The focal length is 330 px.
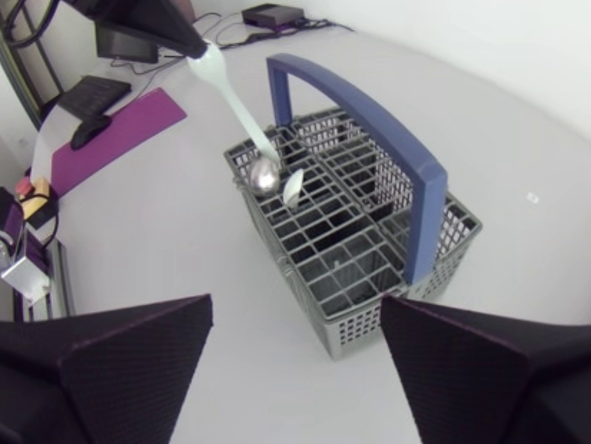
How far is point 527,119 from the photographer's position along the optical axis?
0.489 metres

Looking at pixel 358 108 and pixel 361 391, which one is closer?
pixel 358 108

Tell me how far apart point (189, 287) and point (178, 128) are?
14.85 inches

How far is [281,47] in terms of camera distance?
817 mm

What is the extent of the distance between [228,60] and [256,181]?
69.6cm

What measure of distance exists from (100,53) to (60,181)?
0.810 m

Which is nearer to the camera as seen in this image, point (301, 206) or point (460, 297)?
point (301, 206)

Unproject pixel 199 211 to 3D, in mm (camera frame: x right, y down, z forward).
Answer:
(-137, -15, 452)

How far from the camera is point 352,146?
311mm

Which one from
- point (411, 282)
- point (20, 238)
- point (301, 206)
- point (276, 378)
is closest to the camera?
point (411, 282)

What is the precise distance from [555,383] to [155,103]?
2.766 feet

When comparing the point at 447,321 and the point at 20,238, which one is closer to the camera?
the point at 447,321

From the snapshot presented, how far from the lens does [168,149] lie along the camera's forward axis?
1.868 feet

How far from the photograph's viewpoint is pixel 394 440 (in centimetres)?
23.6

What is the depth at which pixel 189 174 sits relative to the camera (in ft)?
1.674

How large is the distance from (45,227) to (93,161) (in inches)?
7.16

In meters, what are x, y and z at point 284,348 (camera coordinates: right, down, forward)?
(-0.012, 0.128, 0.312)

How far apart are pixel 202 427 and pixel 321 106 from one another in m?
0.539

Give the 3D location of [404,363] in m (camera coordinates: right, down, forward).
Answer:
(0.032, 0.042, 0.087)

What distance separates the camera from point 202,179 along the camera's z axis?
1.623ft

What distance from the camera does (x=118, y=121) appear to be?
696mm

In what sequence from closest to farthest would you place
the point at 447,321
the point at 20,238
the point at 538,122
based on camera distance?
the point at 447,321 < the point at 20,238 < the point at 538,122

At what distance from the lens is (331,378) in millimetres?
285
